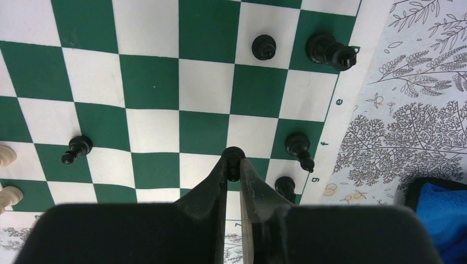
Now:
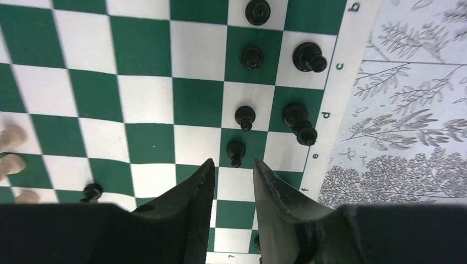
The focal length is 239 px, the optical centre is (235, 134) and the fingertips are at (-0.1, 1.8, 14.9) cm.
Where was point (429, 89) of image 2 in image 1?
out of view
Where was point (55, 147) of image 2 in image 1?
[33, 87]
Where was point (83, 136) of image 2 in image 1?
[69, 72]
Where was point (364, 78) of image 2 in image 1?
[403, 4]
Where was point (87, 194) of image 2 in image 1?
[73, 147]
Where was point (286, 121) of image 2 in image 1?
[311, 54]
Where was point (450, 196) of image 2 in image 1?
out of view
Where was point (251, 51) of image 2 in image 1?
out of view
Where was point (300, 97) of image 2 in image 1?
[329, 25]
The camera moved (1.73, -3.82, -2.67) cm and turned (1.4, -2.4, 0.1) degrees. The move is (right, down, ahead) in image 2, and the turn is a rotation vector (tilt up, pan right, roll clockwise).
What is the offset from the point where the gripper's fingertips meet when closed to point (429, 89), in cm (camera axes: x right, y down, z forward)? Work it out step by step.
Match in image 1: out of view, so can't triangulate
Estimated depth ≈ 17.6 cm
Right of the camera ≈ 14.5 cm
Down from the camera ≈ -3.4 cm
From the fingertips = (right, down, depth) − fingertips = (14.5, -3.4, 17.6) − (-0.1, 1.8, 14.9) = (14.6, -5.2, 2.7) cm
Would the fingertips close on that exact spot? no
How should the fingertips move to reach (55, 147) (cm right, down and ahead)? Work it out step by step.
Match in image 1: (33, 87)
Lens distortion: small
Without the rotation = (33, 87) rotated by (-1.4, 2.4, -0.1) degrees = (50, 95)
Shift in y = 95 − 147 = -52 px
Pixels from centre = 95 − 134 = -39 px
Depth = (focal length × move down − pixels from centre × move ahead) ÷ shift = (239 × (-3.82) − (-39) × (-2.67)) ÷ (-52) = (-912.98 − 104.13) ÷ (-52) = -1017.11 ÷ (-52) = 19.6 cm
Right of the camera ≈ -15.0 cm
Down from the camera ≈ 1.0 cm
From the fingertips = (right, down, depth) − fingertips = (-15.0, 1.0, 19.6) − (-0.1, 1.8, 14.9) = (-14.9, -0.8, 4.7) cm
Would the fingertips close on that exact spot? no
